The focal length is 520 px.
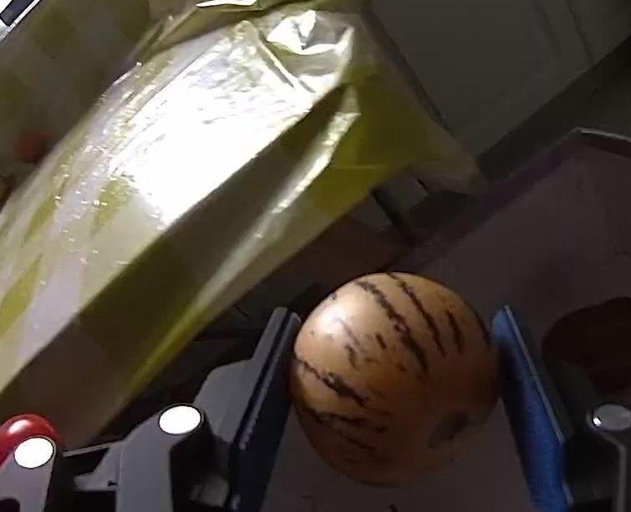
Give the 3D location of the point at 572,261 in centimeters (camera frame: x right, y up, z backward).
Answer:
(16.4, -0.7, -30.2)

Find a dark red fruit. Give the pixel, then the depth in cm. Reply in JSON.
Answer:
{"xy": [603, 343], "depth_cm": 24.1}

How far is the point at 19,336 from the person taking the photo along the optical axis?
240 millimetres

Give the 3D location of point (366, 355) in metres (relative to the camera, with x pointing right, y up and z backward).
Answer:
(0.009, -0.019, -0.097)

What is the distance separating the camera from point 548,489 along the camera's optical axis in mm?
70

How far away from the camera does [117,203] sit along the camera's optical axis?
0.832 feet

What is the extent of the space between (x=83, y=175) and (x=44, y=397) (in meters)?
0.19

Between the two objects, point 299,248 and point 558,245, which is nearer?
point 299,248

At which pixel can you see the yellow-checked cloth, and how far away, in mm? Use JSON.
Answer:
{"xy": [201, 147], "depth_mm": 221}

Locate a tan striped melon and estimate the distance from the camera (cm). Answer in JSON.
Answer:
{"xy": [394, 377], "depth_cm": 9.4}

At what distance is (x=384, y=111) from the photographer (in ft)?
0.56

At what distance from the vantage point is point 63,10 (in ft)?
1.98

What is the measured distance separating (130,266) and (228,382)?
0.11 meters

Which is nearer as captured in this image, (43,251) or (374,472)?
(374,472)

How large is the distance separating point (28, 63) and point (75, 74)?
8.5cm

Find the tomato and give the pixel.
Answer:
[22,435]

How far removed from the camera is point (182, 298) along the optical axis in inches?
7.51

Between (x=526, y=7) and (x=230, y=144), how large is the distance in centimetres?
84.3

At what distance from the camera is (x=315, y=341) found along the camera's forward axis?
0.343 feet

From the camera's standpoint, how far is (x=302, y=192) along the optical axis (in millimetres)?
168

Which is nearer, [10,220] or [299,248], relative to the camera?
[299,248]
